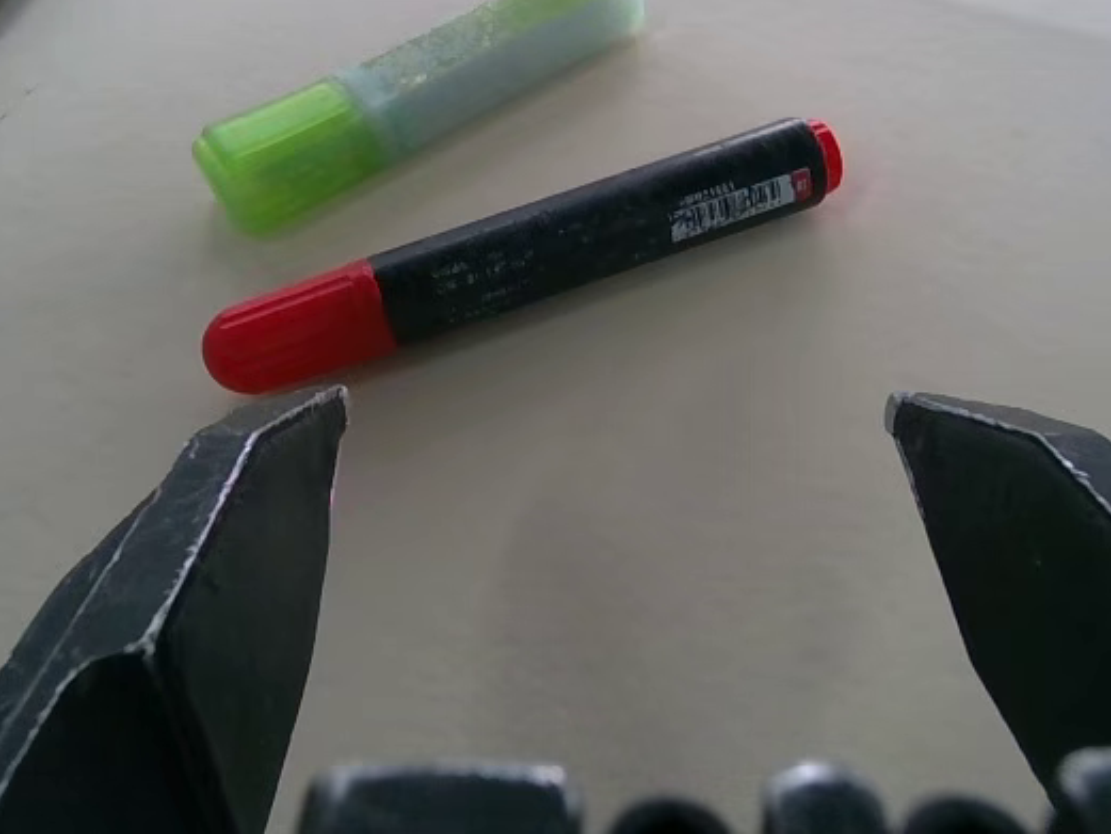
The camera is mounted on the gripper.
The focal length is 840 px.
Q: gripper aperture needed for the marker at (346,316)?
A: Best guess: 1.7 centimetres.
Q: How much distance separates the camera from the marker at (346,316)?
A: I'd say 14.6 centimetres.
